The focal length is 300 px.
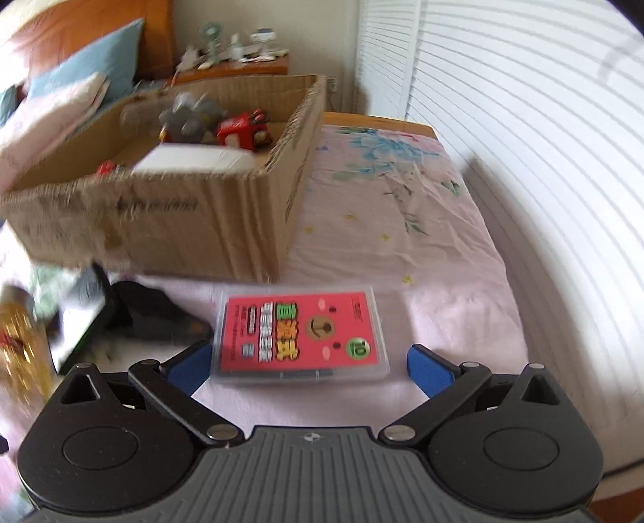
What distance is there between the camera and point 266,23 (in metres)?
1.000

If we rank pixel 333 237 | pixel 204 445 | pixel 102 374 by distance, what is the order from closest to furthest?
pixel 204 445
pixel 102 374
pixel 333 237

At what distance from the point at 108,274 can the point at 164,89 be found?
0.263 m

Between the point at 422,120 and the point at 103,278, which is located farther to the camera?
the point at 422,120

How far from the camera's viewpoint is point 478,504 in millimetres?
33

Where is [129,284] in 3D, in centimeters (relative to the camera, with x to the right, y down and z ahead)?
(-11.5, 0.5, 16.5)

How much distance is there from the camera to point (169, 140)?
9.67 inches

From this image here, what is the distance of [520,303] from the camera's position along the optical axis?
328 mm

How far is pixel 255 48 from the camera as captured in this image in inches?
39.57

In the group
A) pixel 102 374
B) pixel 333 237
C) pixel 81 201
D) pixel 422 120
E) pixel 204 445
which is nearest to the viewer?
pixel 204 445

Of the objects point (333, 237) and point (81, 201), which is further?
point (333, 237)

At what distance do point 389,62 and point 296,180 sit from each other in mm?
893

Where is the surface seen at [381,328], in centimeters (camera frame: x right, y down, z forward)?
(3.8, 2.8, 16.0)

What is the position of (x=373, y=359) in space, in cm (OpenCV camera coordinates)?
(3.0, 4.1, 14.3)

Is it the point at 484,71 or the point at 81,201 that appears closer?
the point at 81,201

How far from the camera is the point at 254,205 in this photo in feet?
0.433

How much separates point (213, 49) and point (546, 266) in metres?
1.355

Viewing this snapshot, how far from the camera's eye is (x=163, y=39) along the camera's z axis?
850mm

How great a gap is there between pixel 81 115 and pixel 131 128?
2.561ft

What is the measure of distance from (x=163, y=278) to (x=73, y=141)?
0.211 meters

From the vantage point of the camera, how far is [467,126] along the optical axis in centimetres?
40.7

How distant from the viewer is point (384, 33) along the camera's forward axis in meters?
0.752

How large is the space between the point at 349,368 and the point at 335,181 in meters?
0.171
